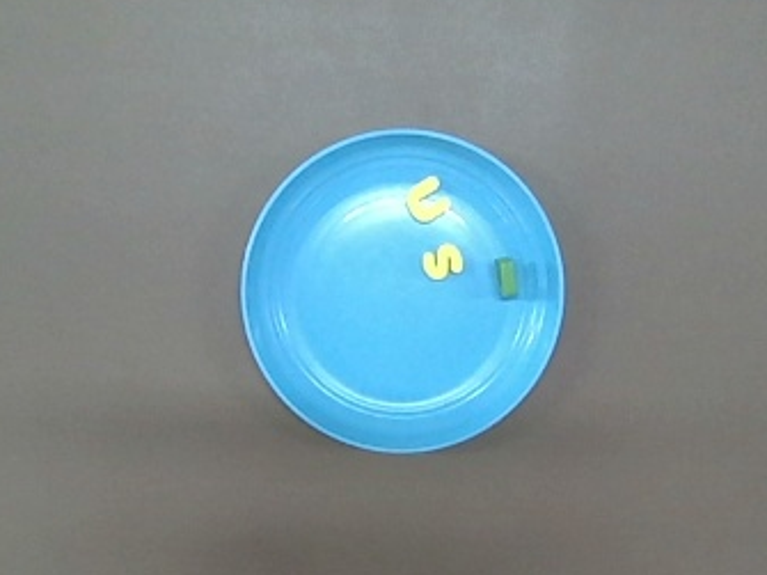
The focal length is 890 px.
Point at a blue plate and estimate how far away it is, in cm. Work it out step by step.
Position in the image: (362, 342)
Edge pixels: (241, 290), (564, 290)
Size in pixels = 564 - 241 = 323 px
Physical size: about 19.7 cm
Depth = focal length * physical size / size in pixels = 890 * 19.7 / 323 = 54.3 cm
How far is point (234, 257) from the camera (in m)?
0.558
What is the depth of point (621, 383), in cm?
58.0
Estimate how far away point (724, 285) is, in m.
0.567
